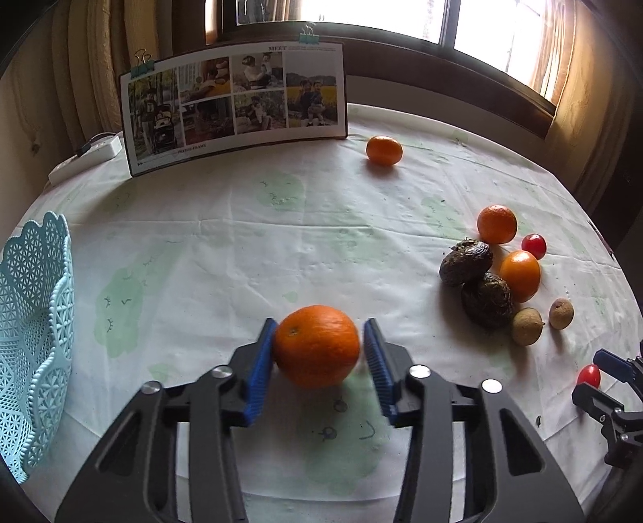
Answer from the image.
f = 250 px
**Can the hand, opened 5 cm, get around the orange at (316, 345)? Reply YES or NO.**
YES

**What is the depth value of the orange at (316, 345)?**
Maybe 93 mm.

